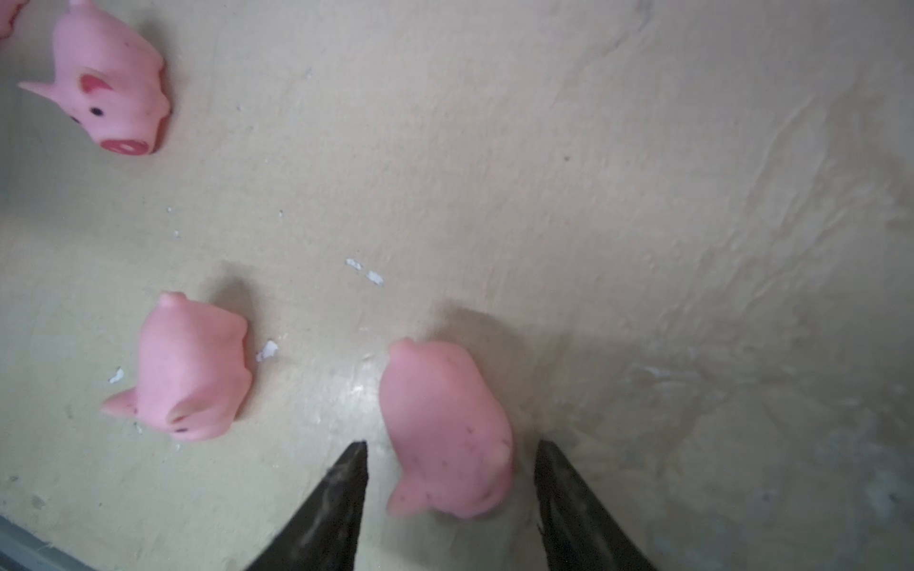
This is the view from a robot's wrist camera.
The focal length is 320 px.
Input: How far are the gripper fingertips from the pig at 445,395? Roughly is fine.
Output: The fingertips are 3 centimeters from the pig at 445,395.
